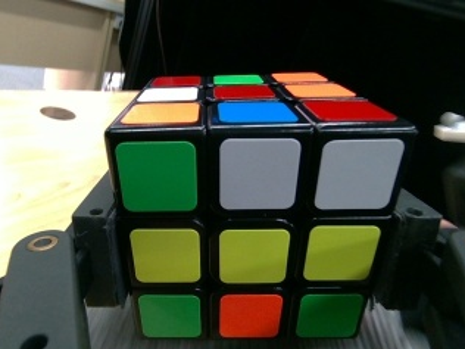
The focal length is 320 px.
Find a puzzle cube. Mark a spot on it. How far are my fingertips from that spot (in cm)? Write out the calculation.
Where the fingertips would meet: at (234, 182), depth ≈ 11.2 cm
Puzzle cube: at (255, 198), depth ≈ 7.2 cm
Forward = object depth − fingertip depth = 7.2 − 11.2 = -4.0 cm
Right of the fingertips ≈ 0.1 cm
Down from the fingertips ≈ 0.3 cm
Total distance = √(forward² + right² + down²) = √((-4.0)² + 0.1² + 0.3²) = 4.0 cm
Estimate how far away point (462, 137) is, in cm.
13.9
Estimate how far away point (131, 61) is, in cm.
150.0
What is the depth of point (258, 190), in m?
0.071
